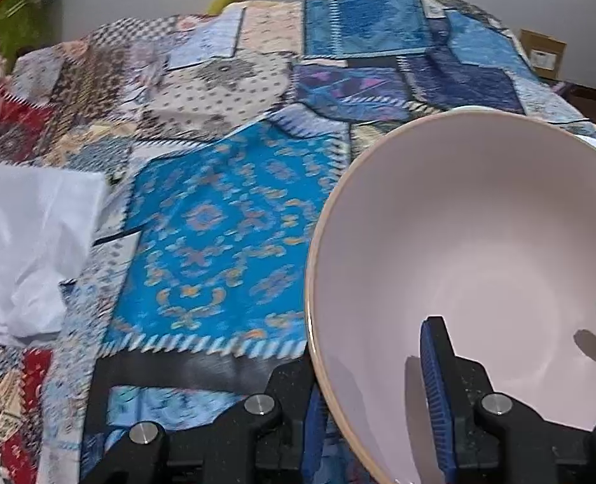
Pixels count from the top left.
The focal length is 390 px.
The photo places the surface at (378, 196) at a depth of 126 millimeters.
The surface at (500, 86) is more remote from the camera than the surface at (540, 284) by 410 millimeters.
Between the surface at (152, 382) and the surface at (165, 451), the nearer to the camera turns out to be the surface at (165, 451).
